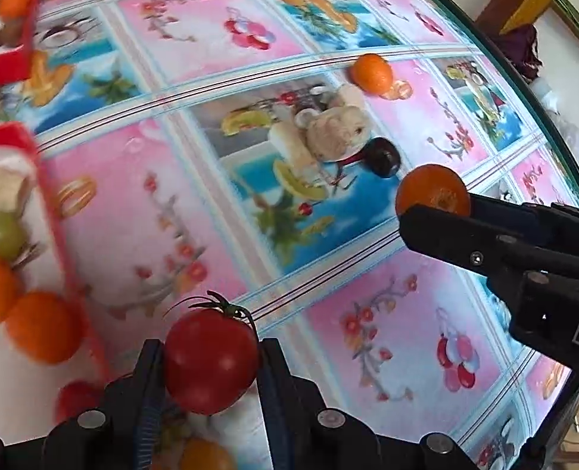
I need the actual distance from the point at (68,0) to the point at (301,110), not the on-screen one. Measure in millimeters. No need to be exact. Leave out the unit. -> 238
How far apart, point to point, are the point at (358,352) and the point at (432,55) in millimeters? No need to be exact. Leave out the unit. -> 349
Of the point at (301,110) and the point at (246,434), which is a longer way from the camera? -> point at (301,110)
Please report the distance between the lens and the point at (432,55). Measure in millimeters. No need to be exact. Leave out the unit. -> 373
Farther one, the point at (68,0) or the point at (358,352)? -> point at (68,0)
